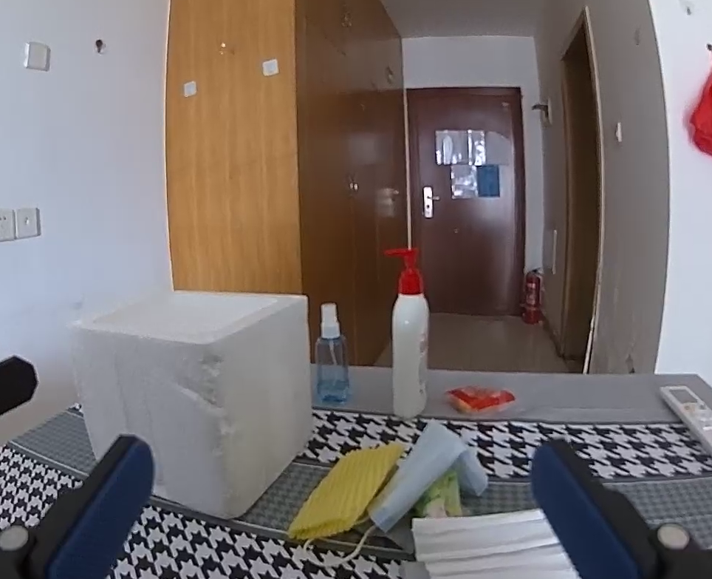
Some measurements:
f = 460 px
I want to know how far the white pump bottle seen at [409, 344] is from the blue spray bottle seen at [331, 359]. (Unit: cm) About 11.1 cm
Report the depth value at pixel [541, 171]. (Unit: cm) About 358.6 cm
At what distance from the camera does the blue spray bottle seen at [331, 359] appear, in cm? About 56.3 cm
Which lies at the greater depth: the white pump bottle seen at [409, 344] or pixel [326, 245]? Pixel [326, 245]
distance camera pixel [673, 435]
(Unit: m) About 0.412 m
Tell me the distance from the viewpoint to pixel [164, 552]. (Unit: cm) About 28.4 cm
